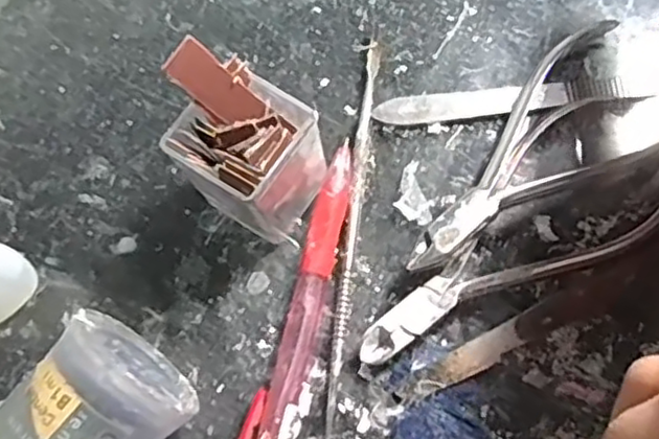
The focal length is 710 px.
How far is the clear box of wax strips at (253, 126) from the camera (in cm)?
22.1
